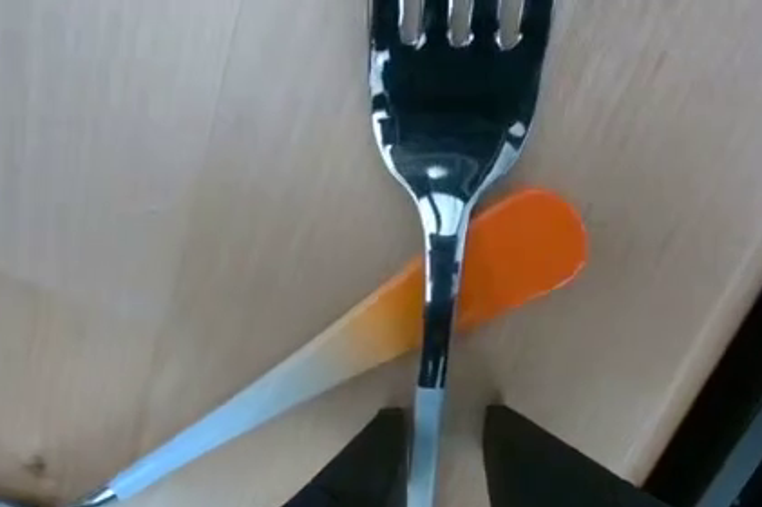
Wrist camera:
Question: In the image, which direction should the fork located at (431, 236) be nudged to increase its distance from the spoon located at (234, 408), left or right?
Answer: Right

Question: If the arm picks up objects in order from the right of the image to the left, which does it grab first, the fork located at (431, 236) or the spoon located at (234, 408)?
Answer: The fork

